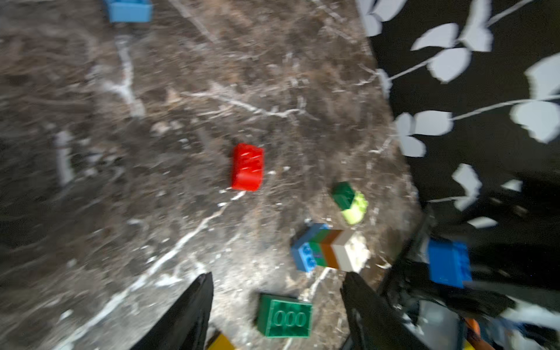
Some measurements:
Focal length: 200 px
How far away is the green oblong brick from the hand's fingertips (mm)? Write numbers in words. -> one hundred fifty-three millimetres
